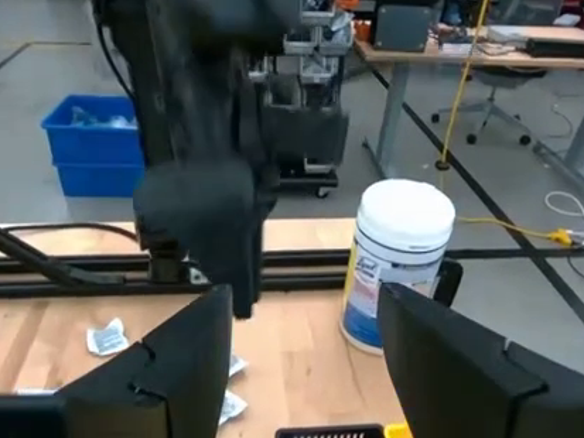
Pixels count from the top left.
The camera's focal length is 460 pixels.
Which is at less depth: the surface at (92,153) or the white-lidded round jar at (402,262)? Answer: The white-lidded round jar at (402,262), by the look of it.
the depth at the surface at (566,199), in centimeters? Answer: Estimated at 286.1 centimeters.
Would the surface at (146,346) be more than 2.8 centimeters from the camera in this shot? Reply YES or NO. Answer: YES
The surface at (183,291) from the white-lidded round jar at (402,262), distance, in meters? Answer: Close to 0.337 meters.
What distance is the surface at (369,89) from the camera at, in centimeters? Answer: It's 408.9 centimeters away.
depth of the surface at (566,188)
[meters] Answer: 2.981 meters from the camera.
